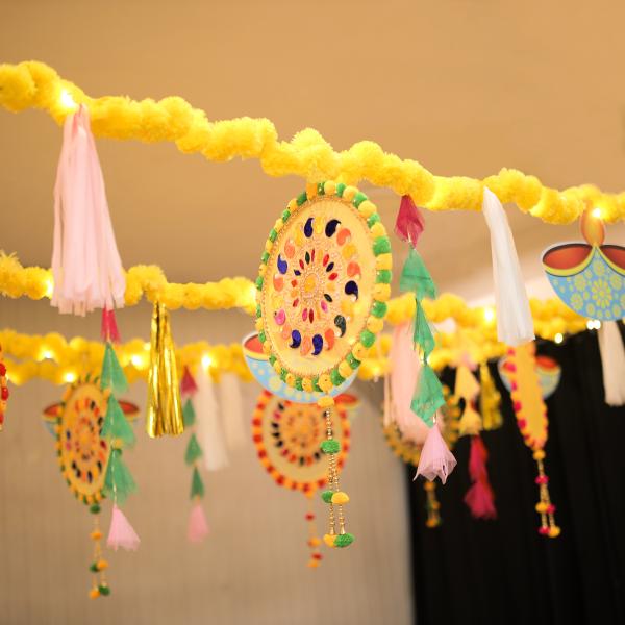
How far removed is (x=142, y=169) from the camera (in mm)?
3607

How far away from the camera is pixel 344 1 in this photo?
8.22 feet

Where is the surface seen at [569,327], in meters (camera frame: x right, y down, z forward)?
(1.34, 0.08, 3.86)

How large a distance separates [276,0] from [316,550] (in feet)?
13.6

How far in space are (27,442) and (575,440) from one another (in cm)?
357

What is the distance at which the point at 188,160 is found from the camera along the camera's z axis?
3.58 m

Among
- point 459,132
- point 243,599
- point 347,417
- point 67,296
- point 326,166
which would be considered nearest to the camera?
point 67,296

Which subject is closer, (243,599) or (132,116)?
(132,116)

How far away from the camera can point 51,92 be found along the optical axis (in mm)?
1723

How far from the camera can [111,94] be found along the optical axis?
2.92m

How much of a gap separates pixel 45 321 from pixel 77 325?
0.70 ft

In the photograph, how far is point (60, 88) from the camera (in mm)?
1745

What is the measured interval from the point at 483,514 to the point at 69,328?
9.77ft

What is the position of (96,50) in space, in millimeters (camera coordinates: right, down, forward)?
(-781, -946, 2668)

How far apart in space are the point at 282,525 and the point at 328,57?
3.86m

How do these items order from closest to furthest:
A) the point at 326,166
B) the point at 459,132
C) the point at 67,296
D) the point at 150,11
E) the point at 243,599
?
1. the point at 67,296
2. the point at 326,166
3. the point at 150,11
4. the point at 459,132
5. the point at 243,599

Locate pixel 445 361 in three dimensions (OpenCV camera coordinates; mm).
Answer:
(802, 299, 4457)

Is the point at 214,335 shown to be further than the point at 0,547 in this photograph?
Yes

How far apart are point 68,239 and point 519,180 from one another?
148cm

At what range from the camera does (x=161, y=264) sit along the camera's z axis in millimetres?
4938

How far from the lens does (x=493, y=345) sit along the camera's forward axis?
13.2 ft

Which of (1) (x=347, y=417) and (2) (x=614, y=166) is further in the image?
(1) (x=347, y=417)

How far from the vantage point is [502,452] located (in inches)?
212
